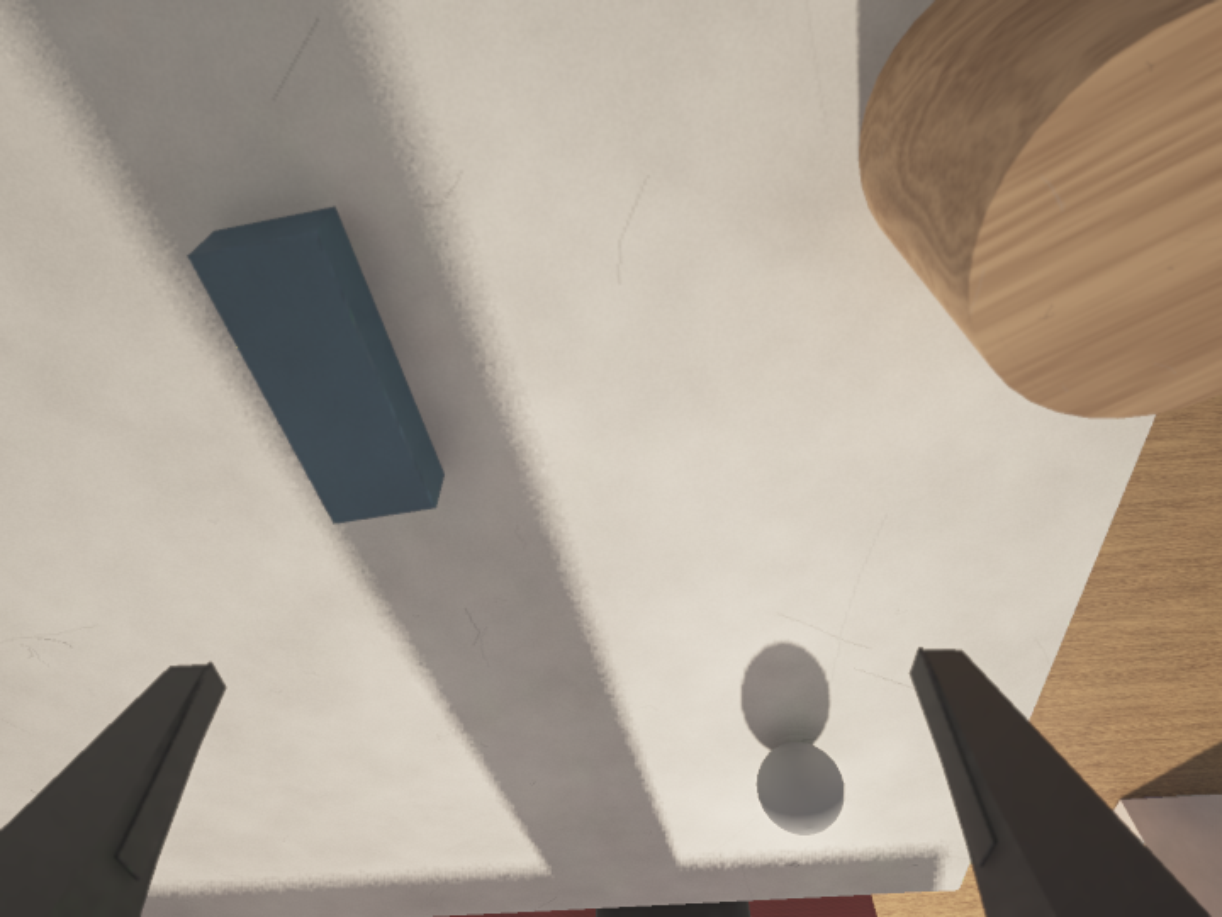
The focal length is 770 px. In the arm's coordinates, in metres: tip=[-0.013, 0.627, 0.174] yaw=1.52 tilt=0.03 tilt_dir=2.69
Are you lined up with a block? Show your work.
Block: pixel (323, 362)
Where the gripper would land: (576, 373)
Error right in the picture ~ -0.054 m
Error up in the picture ~ 0.014 m
Picture right, in the arm's axes = (cos(yaw), sin(yaw)) = (cos(1.52), sin(1.52)) = (0.051, 0.999)
Picture up, in the arm's axes = (-sin(yaw), cos(yaw)) = (-0.999, 0.051)
Move = error right * picture right + error up * picture up = -0.054 * (0.051, 0.999) + 0.014 * (-0.999, 0.051) = (-0.017, -0.053) m
Goal = tip + move = (-0.013, 0.627) + (-0.017, -0.053) = (-0.030, 0.574) m
Distance to move = sqrt((-0.017)**2 + (-0.053)**2) = 0.056 m
Lined up (within 0.02 m)? 0.056 >= 0.02, so no
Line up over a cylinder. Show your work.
Cylinder: pixel (1063, 192)
Where the gripper would land: (576, 373)
Error right in the picture ~ 0.070 m
Error up in the picture ~ 0.061 m
Picture right, in the arm's axes = (cos(yaw), sin(yaw)) = (cos(1.52), sin(1.52)) = (0.051, 0.999)
Picture up, in the arm's axes = (-sin(yaw), cos(yaw)) = (-0.999, 0.051)
Move = error right * picture right + error up * picture up = 0.070 * (0.051, 0.999) + 0.061 * (-0.999, 0.051) = (-0.057, 0.073) m
Goal = tip + move = (-0.013, 0.627) + (-0.057, 0.073) = (-0.070, 0.700) m
Distance to move = sqrt((-0.057)**2 + 0.073**2) = 0.093 m
Lined up to begin with (within 0.02 m)? 0.093 >= 0.02, so no
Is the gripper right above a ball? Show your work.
Ball: pixel (800, 788)
Where the gripper would land: (576, 373)
Error right in the picture ~ 0.068 m
Error up in the picture ~ -0.150 m
Picture right, in the arm's axes = (cos(yaw), sin(yaw)) = (cos(1.52), sin(1.52)) = (0.051, 0.999)
Picture up, in the arm's axes = (-sin(yaw), cos(yaw)) = (-0.999, 0.051)
Move = error right * picture right + error up * picture up = 0.068 * (0.051, 0.999) + (-0.150) * (-0.999, 0.051) = (0.153, 0.060) m
Goal = tip + move = (-0.013, 0.627) + (0.153, 0.060) = (0.140, 0.687) m
Distance to move = sqrt(0.153**2 + 0.060**2) = 0.164 m
Lined up (within 0.02 m)? 0.164 >= 0.02, so no
